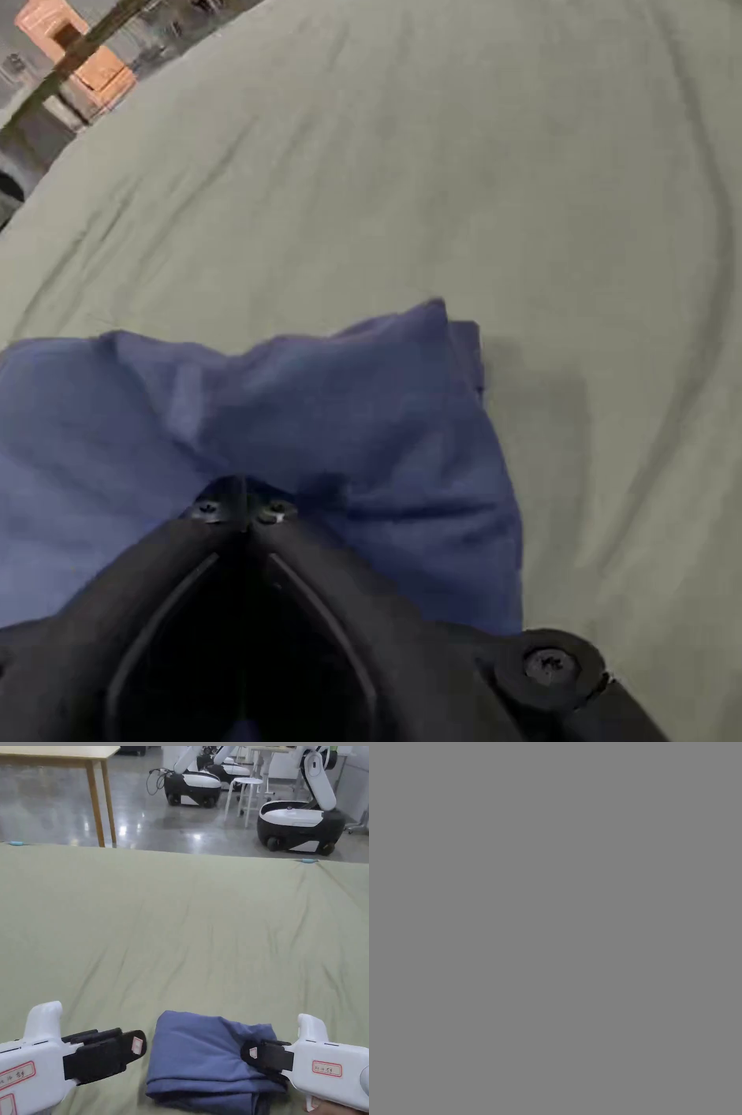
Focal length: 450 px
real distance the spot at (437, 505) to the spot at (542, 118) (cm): 16.5
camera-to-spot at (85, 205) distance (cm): 44.4
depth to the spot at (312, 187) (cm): 21.8
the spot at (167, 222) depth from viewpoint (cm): 28.2
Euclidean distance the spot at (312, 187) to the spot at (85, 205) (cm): 40.5
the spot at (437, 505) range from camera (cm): 8.9
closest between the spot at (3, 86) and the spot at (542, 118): spot at (542, 118)
